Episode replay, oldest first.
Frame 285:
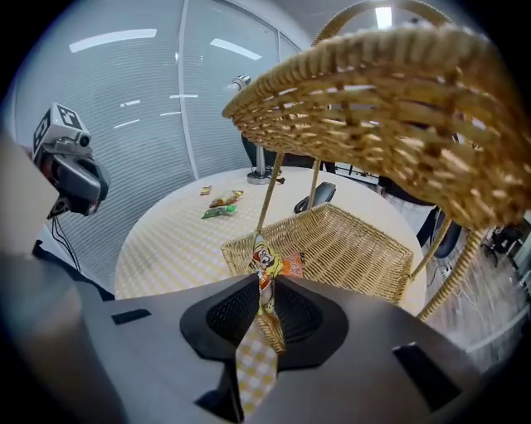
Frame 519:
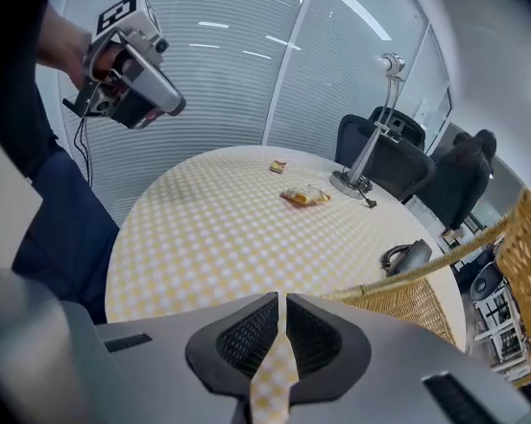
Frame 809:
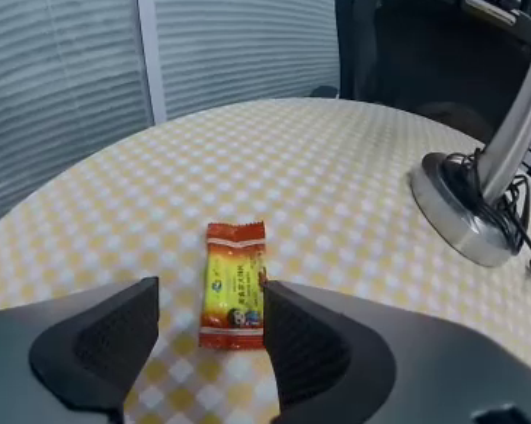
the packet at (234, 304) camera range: 12.9 centimetres
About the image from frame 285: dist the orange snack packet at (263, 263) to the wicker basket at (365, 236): 22.1 centimetres
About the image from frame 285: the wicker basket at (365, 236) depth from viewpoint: 21.0 centimetres
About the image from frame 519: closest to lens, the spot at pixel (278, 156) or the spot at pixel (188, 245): The spot at pixel (188, 245)
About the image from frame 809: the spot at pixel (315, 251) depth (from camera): 17.2 centimetres
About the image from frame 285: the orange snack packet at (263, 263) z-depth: 11.8 centimetres
